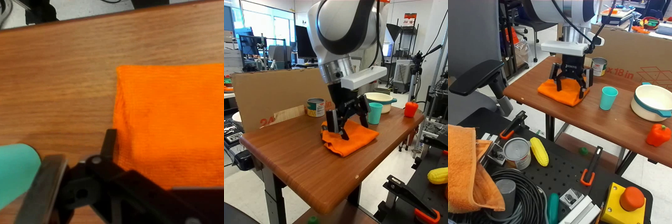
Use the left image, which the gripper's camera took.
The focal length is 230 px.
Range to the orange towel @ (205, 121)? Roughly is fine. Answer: roughly 6 in
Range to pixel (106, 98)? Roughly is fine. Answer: roughly 7 in
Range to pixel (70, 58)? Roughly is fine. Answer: roughly 8 in
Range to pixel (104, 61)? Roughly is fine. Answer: roughly 7 in
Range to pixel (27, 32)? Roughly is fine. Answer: roughly 8 in
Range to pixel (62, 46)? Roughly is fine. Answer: roughly 8 in
